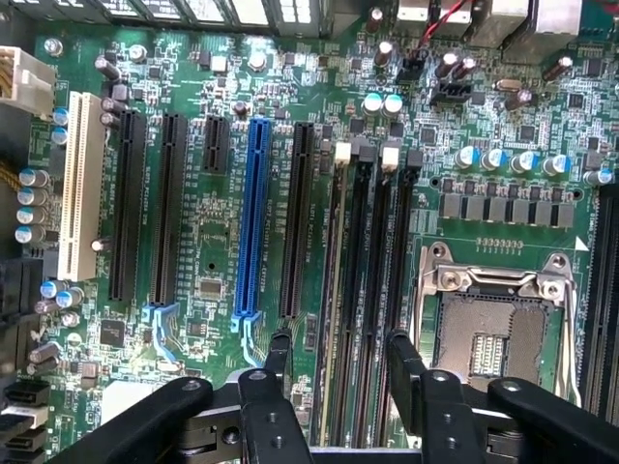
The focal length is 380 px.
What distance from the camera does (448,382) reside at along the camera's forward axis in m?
0.10

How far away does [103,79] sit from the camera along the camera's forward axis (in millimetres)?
184

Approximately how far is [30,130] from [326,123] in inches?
5.81

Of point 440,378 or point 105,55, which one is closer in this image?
point 440,378

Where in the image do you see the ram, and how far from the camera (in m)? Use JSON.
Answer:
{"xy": [335, 290], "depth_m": 0.180}

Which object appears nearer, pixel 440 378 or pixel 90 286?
pixel 440 378

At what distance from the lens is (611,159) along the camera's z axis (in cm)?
17.6

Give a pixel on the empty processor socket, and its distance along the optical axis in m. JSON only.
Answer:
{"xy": [489, 328], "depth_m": 0.178}

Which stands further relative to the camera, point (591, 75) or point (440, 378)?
point (591, 75)

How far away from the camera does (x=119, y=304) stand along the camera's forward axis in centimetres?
18.8

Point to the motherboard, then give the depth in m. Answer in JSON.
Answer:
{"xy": [208, 232], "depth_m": 0.185}

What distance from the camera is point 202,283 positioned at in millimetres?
186

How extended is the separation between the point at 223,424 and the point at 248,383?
1.2cm

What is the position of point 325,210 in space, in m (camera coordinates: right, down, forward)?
(0.008, -0.012, 0.182)

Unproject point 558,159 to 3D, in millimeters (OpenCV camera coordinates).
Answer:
(112, -35, 169)

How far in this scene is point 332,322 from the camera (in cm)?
18.1

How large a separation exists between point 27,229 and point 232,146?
0.10 metres

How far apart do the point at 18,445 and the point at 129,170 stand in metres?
0.14

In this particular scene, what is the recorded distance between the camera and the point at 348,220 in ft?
0.59

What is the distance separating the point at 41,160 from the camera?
18.6 centimetres
